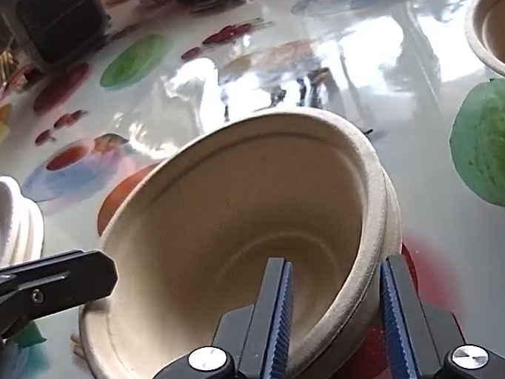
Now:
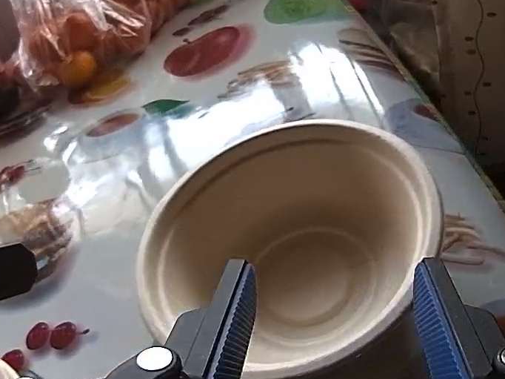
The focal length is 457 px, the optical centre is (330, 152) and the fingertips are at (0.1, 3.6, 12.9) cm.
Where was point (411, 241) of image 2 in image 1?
out of view
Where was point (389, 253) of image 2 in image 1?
out of view
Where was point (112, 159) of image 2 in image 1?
[359, 9]
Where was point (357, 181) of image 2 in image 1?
out of view
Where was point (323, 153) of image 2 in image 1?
out of view
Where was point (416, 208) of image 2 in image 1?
out of view
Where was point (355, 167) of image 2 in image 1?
out of view
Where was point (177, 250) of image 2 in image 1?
[493, 29]
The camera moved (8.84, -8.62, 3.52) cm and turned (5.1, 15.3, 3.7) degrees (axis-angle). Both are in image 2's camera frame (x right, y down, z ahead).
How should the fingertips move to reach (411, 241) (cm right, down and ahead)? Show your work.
Match in image 1: out of view, so can't triangulate
Depth ≈ 17.6 cm
Right of the camera = (x - centre x) · depth / focal length = (411 - 330) · 17.6 / 457 = 3.1 cm
Down from the camera = (y - centre y) · depth / focal length = (241 - 152) · 17.6 / 457 = 3.4 cm
Offset = (right, down, depth) - fingertips = (3.1, 3.4, 17.6) - (0.1, 3.6, 12.9) = (3.0, -0.2, 4.7) cm
Between the fingers? no
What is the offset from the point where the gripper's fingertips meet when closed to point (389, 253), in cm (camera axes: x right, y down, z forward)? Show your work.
Match in image 1: out of view, so can't triangulate
Depth ≈ 19.7 cm
Right of the camera = (x - centre x) · depth / focal length = (389 - 330) · 19.7 / 457 = 2.5 cm
Down from the camera = (y - centre y) · depth / focal length = (253 - 152) · 19.7 / 457 = 4.4 cm
Offset = (right, down, depth) - fingertips = (2.5, 4.4, 19.7) - (0.1, 3.6, 12.9) = (2.4, 0.8, 6.8) cm
Between the fingers? no
